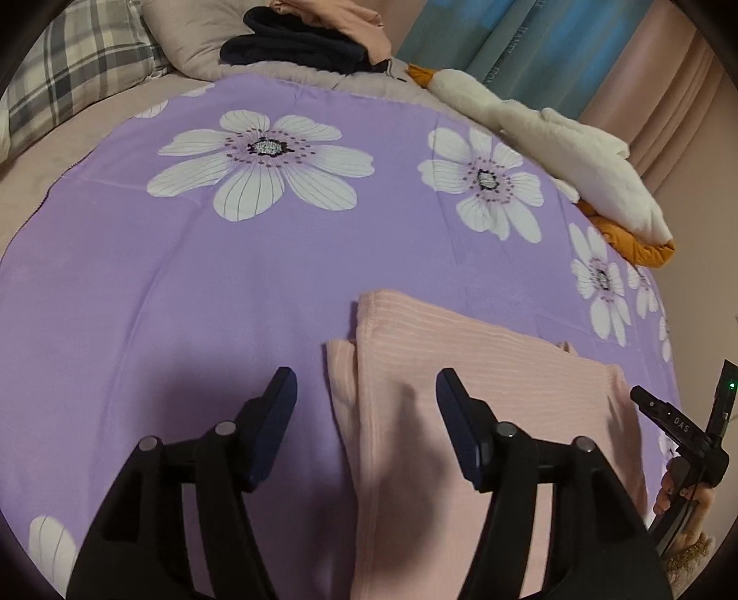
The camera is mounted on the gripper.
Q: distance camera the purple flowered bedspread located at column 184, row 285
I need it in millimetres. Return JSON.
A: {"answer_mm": 149}
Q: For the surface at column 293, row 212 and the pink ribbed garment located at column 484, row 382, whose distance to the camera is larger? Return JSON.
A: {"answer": "surface at column 293, row 212"}
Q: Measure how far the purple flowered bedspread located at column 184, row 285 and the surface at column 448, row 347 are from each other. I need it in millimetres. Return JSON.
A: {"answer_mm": 183}
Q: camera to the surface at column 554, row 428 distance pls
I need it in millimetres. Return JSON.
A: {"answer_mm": 189}
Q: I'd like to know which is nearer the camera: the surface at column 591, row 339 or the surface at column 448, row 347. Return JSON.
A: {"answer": "surface at column 448, row 347"}
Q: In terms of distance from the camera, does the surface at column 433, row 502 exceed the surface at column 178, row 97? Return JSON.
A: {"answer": false}
